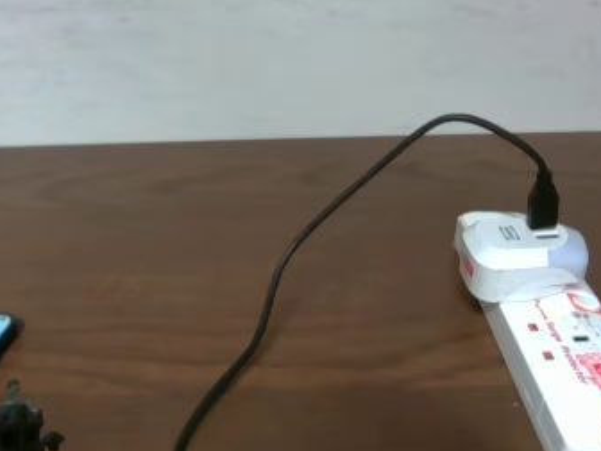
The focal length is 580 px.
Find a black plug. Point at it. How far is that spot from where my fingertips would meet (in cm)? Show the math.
Where the fingertips would meet: at (304, 443), depth ≈ 9.5 cm
Black plug: at (544, 194), depth ≈ 32.9 cm
Forward = object depth - fingertip depth = 32.9 - 9.5 = 23.4 cm
Right of the fingertips ≈ 13.6 cm
Down from the fingertips ≈ -5.5 cm
Total distance = √(forward² + right² + down²) = √(23.4² + 13.6² + (-5.5)²) = 27.6 cm
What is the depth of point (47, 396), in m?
0.318
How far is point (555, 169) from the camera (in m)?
0.534
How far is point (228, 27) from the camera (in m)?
0.554
